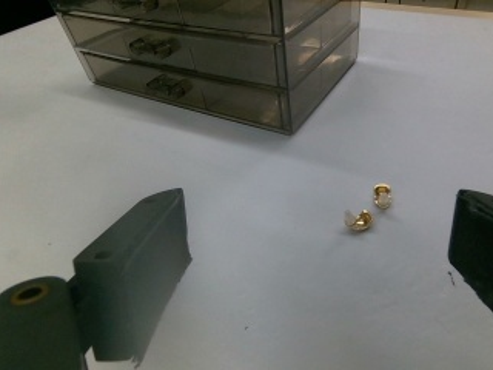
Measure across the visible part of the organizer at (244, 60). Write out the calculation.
Actual size: about 24.9 cm
Edge pixels: (85, 67), (350, 67)
Apparent size = 350 - 85 = 265 px
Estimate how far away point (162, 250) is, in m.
0.081
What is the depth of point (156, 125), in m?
0.271
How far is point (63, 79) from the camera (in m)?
0.351
